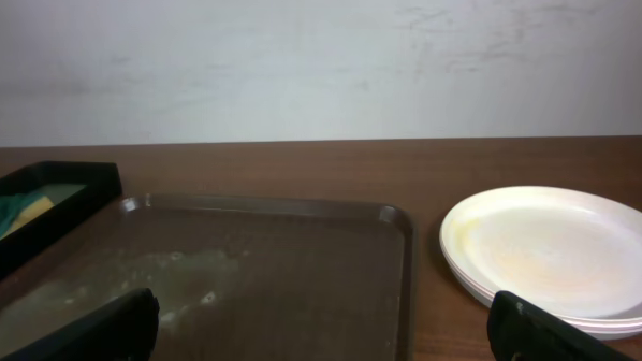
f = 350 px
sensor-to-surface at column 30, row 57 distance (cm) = 67.9
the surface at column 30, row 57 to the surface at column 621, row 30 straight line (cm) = 100.7
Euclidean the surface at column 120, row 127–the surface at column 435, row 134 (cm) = 62.3
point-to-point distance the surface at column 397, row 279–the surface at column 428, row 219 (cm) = 10.4
